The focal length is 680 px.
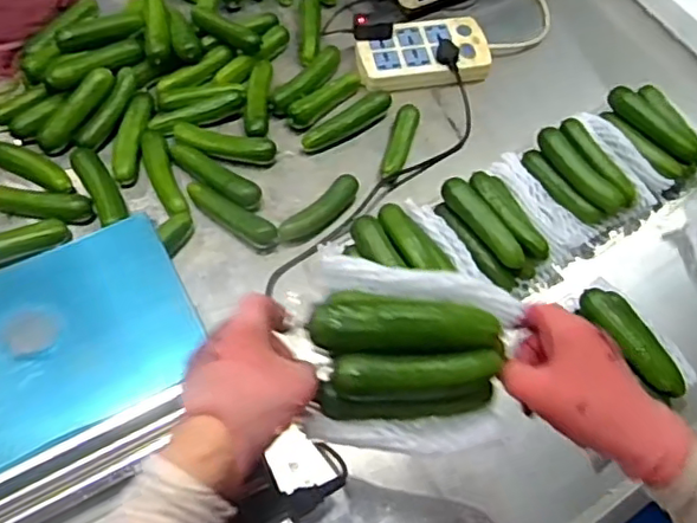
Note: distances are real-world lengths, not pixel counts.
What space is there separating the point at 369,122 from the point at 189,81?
0.24 meters

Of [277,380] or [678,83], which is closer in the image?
[277,380]

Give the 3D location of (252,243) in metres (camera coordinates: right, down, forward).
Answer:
(-0.113, -0.022, 0.812)

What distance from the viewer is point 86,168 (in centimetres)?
82.2

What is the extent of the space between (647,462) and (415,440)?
0.15 meters

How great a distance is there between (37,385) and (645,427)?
18.03 inches

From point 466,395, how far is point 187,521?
8.23 inches

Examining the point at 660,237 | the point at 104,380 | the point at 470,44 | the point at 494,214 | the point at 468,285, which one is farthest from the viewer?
the point at 470,44

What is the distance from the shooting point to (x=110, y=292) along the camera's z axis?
0.59 metres

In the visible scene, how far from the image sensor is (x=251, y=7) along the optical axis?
39.36 inches

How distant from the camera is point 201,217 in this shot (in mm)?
828

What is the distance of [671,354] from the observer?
71.3cm

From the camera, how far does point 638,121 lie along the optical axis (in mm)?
835

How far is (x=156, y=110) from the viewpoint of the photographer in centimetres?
88.1

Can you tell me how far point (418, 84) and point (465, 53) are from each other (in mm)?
79

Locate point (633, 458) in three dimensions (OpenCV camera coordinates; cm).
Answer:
(18.6, 12.8, 43.1)

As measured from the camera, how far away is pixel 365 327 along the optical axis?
45.4 centimetres

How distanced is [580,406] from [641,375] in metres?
0.27

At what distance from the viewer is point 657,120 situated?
0.84 meters

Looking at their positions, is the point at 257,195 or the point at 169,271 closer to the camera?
the point at 169,271

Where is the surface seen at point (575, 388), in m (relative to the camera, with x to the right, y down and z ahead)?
(0.151, 0.085, 0.443)

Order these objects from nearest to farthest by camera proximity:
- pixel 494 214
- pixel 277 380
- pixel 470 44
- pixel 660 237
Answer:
1. pixel 277 380
2. pixel 494 214
3. pixel 660 237
4. pixel 470 44
